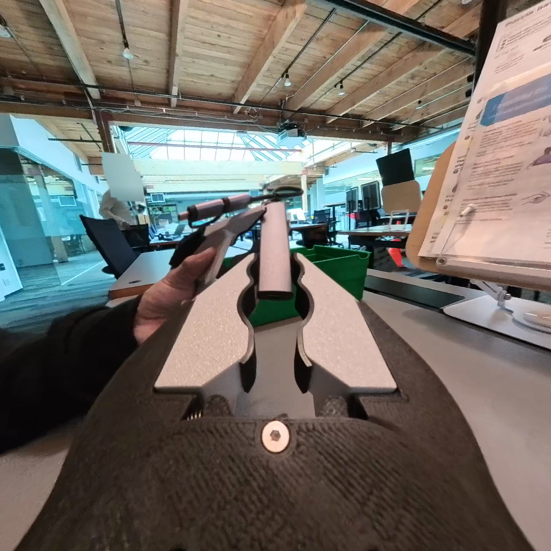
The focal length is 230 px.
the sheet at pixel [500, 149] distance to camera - 33.0cm
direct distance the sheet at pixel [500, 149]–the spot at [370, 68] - 559.7cm
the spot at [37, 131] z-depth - 427.1cm
